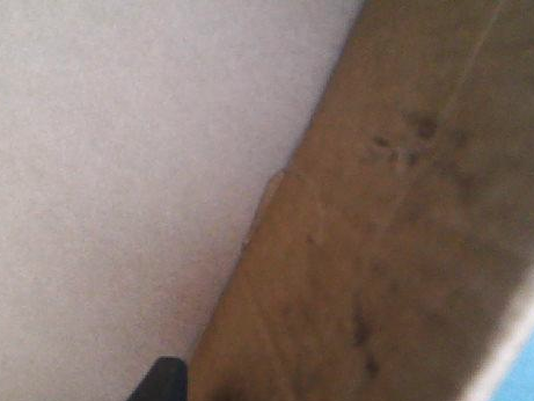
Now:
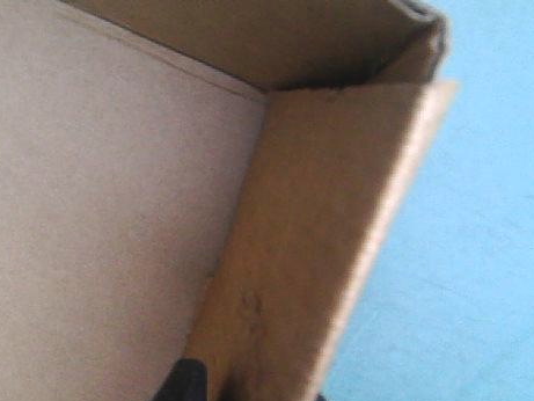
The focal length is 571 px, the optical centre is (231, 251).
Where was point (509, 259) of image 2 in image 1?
out of view
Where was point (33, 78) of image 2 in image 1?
out of view
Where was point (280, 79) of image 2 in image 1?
out of view
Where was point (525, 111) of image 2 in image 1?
out of view
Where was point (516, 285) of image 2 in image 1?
out of view
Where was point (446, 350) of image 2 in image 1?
out of view
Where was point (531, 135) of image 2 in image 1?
out of view
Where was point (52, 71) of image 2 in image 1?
out of view
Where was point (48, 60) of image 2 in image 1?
out of view
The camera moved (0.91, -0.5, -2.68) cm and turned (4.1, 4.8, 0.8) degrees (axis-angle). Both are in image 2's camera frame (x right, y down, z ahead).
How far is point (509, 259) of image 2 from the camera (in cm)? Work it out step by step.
Match in image 1: out of view, so can't triangulate
Estimated depth ≈ 18.8 cm
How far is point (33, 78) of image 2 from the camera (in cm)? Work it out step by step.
Match in image 1: out of view, so can't triangulate
Estimated depth ≈ 17.1 cm
